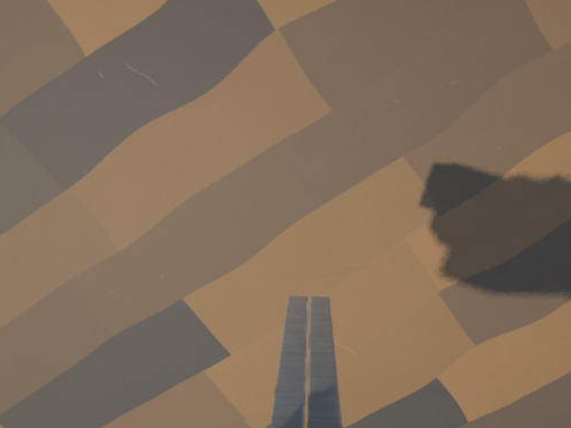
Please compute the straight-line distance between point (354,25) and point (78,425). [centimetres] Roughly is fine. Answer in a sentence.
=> The distance is about 24 centimeters.
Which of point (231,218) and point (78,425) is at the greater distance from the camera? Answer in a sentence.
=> Point (78,425) is further.
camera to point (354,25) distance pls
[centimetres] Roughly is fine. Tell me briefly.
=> Around 19 centimeters.
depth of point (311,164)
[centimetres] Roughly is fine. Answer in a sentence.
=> Its depth is about 20 centimeters.
